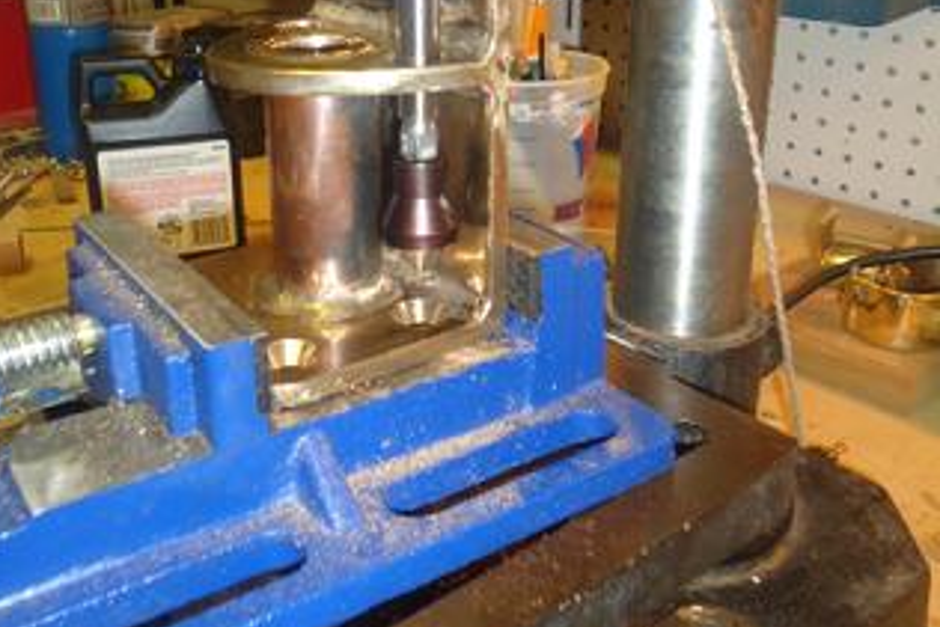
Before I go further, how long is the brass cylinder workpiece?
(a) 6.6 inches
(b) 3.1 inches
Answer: (b)
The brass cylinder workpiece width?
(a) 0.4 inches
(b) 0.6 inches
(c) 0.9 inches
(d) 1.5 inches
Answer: (d)
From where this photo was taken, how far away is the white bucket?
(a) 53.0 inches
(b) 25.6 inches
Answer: (b)
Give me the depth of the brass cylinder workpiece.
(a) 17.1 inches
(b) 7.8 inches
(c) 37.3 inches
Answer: (a)
